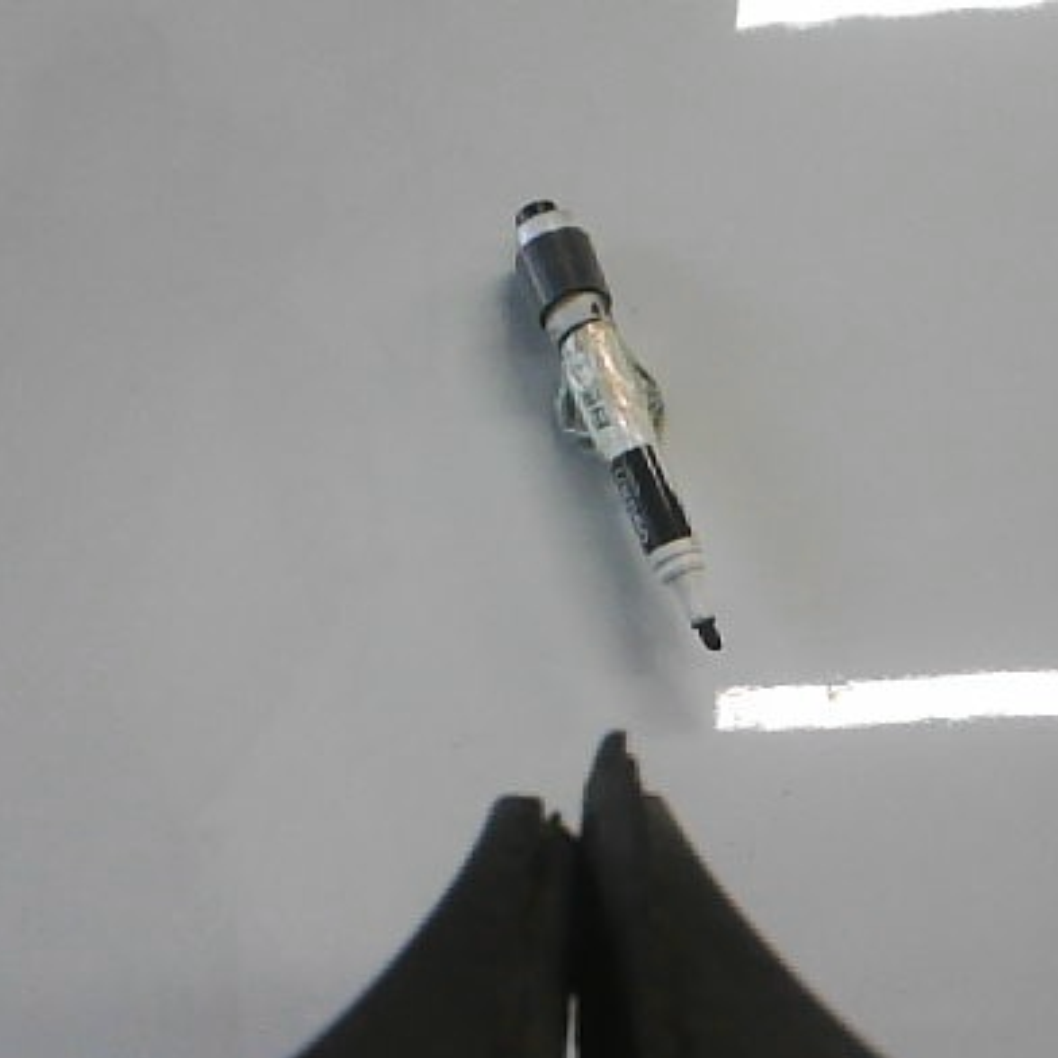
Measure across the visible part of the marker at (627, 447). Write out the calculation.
Actual span ≈ 13.7 cm
Opposite edges: (518, 212), (719, 645)
Apparent span = sqrt((719 - 518)^2 + (645 - 212)^2) = 477 px
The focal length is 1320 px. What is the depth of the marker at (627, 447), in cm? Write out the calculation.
Depth = focal length * actual span / apparent span = 1320 * 13.7 / 477 = 37.9 cm
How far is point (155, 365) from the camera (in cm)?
39.5
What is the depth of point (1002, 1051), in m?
0.35
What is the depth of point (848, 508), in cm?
38.0
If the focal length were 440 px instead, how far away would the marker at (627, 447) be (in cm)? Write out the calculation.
Depth = focal length * actual span / apparent span = 440 * 13.7 / 477 = 12.6 cm
